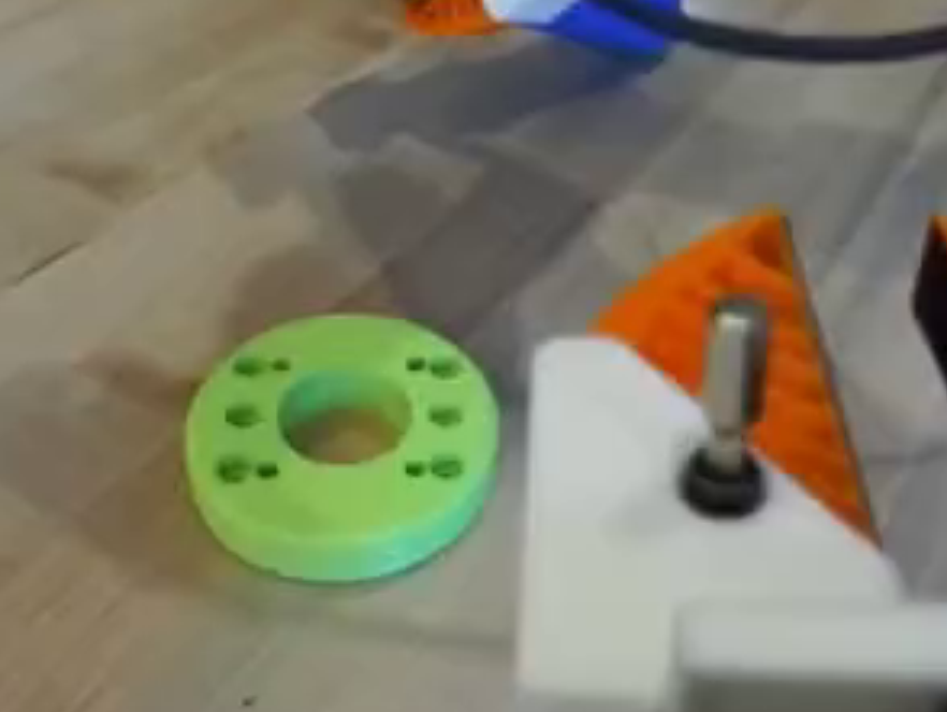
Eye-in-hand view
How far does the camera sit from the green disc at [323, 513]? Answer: Its depth is about 31.4 cm.
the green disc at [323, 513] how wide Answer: About 8.7 cm, judging by the image.
